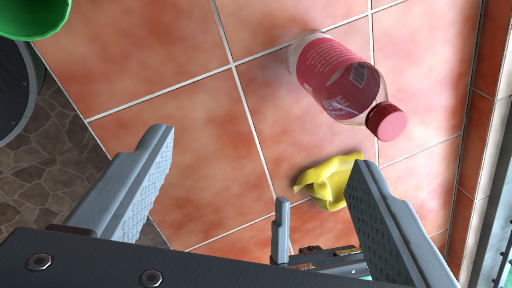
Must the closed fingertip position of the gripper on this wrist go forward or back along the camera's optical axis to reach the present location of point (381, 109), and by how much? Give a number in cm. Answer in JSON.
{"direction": "forward", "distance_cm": 17.2}

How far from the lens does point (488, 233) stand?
79.3cm

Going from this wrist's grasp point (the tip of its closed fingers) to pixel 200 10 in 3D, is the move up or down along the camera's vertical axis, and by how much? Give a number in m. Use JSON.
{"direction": "up", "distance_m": 0.163}

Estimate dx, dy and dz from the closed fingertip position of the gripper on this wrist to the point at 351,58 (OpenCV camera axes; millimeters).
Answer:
(99, -99, 221)

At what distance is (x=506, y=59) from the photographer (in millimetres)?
541

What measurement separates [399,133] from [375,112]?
33 millimetres

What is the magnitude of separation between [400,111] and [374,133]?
31 mm

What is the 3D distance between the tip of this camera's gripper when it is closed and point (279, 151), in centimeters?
41.2

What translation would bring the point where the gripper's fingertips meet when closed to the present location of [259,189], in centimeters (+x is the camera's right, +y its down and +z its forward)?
(0.3, 6.9, 44.4)

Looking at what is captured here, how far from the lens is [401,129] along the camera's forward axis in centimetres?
34.4

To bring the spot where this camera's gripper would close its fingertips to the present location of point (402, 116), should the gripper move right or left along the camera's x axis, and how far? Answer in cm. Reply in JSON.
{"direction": "right", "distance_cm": 13.3}

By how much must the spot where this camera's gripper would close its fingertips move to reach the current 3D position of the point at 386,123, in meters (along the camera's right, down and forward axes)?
(0.118, -0.027, 0.169)

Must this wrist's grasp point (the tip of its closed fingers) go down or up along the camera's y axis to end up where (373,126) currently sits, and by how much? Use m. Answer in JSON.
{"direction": "up", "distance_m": 0.024}

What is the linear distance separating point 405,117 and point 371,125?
31 mm

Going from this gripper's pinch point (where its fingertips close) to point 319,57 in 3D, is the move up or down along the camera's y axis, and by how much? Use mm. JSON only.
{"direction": "up", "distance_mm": 106}

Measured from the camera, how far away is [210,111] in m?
0.497

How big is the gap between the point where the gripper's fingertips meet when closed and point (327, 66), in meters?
0.256

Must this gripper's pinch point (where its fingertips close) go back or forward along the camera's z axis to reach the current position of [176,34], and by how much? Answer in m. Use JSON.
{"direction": "forward", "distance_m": 0.261}

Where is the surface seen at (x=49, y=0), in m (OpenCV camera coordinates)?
(-0.204, -0.142, 0.357)

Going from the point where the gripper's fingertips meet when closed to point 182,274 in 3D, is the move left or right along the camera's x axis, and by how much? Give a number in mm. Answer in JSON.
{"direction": "left", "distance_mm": 17}
